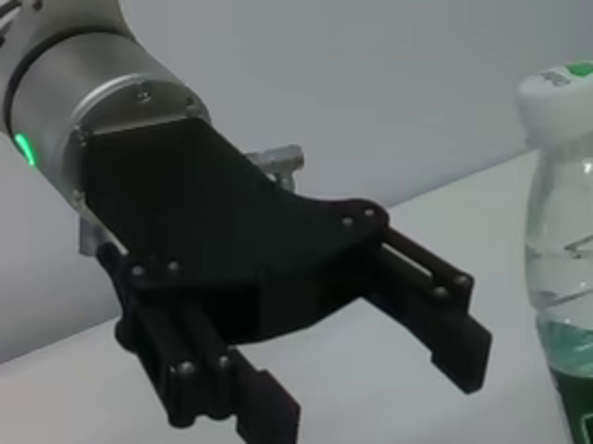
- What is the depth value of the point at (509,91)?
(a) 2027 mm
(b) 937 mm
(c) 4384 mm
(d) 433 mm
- b
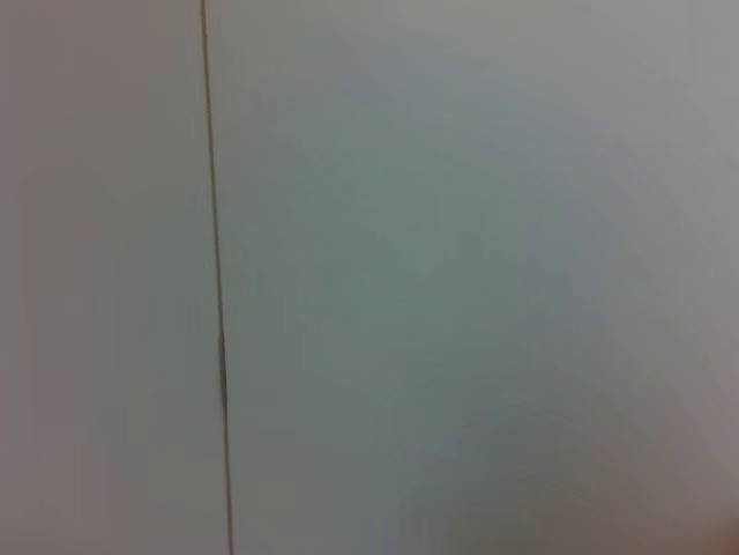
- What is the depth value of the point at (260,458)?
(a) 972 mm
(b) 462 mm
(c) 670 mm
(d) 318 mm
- b
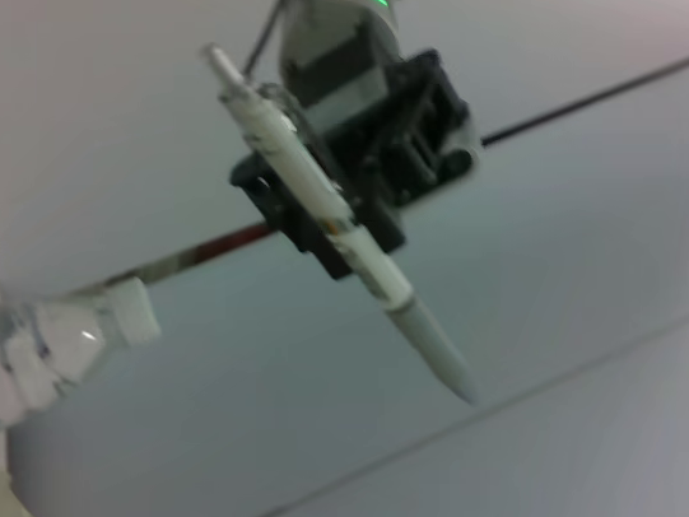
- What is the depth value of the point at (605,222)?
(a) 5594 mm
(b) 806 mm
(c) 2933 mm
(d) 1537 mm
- b
